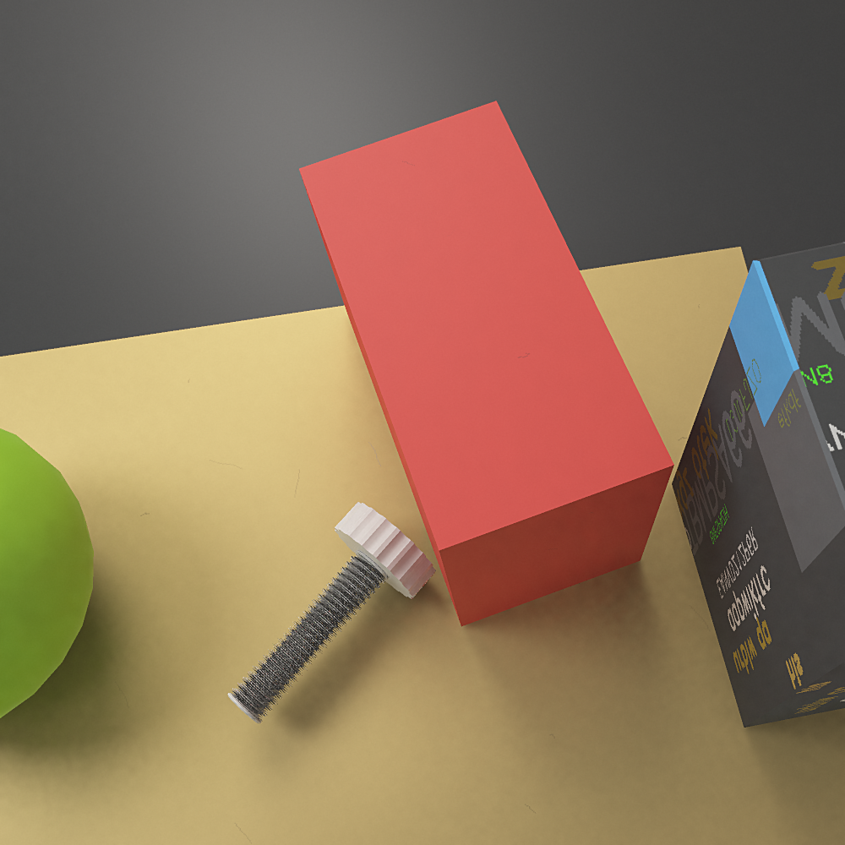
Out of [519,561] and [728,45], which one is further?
[728,45]

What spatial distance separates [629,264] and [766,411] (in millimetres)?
138

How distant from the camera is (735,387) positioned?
0.21m

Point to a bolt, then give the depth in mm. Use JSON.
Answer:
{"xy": [347, 591], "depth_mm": 271}

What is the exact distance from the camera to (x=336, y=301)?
33.1 cm

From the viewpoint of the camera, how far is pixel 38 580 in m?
0.24

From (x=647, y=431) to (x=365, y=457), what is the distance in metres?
0.11

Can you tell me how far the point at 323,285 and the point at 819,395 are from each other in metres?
0.19

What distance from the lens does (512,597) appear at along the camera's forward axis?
0.27 metres

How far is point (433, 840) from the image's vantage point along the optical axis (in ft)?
0.86

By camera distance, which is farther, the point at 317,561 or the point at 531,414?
the point at 317,561

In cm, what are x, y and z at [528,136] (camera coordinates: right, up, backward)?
(3.6, 9.8, -34.9)

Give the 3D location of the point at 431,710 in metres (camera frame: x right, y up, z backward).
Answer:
(0.002, -0.078, -0.275)

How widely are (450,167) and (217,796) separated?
17.5cm

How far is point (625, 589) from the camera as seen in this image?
0.28 m

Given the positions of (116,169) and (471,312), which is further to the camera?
(116,169)

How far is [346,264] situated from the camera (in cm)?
24.6

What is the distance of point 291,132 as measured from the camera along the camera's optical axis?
0.36m
